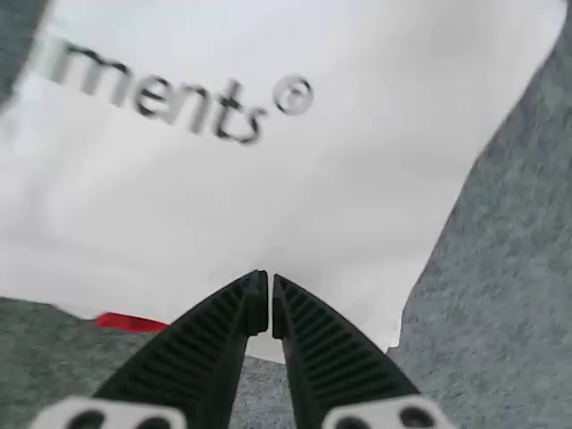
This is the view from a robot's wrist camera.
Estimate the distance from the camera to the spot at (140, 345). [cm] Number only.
20.5

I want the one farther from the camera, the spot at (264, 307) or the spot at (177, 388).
spot at (264, 307)

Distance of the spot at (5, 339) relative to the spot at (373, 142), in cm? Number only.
19.9

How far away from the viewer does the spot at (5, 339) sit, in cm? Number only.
18.8

